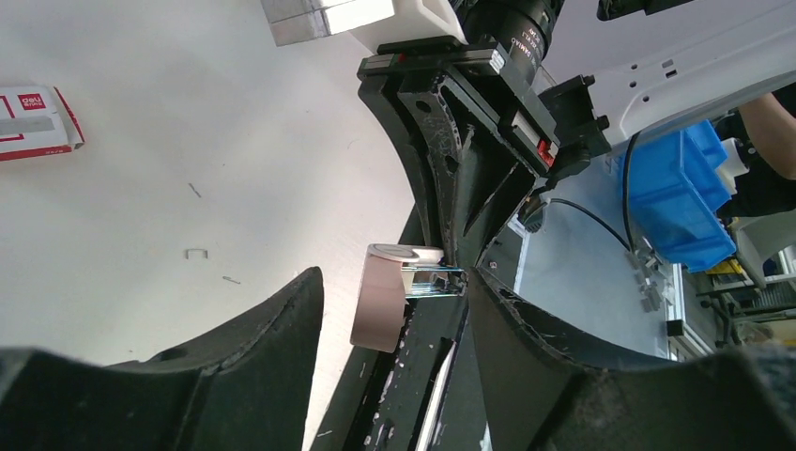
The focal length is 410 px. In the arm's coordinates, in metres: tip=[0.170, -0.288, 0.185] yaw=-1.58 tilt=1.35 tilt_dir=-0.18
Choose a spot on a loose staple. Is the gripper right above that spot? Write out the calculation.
Loose staple: at (195, 254)
Where the gripper would land: (247, 336)
Error right in the picture ≈ -0.042 m
Error up in the picture ≈ 0.052 m
Picture right, in the arm's axes = (cos(yaw), sin(yaw)) = (cos(-1.58), sin(-1.58)) = (-0.009, -1.000)
Picture up, in the arm's axes = (-sin(yaw), cos(yaw)) = (1.000, -0.009)
Move = error right × picture right + error up × picture up = -0.042 × (-0.009, -1.000) + 0.052 × (1.000, -0.009) = (0.052, 0.042) m
Target = tip + move = (0.170, -0.288) + (0.052, 0.042) = (0.222, -0.246) m
Distance to move = √(0.052² + 0.042²) = 0.067 m
Lined up (within 0.02 m)? 0.067 ≥ 0.02, so no
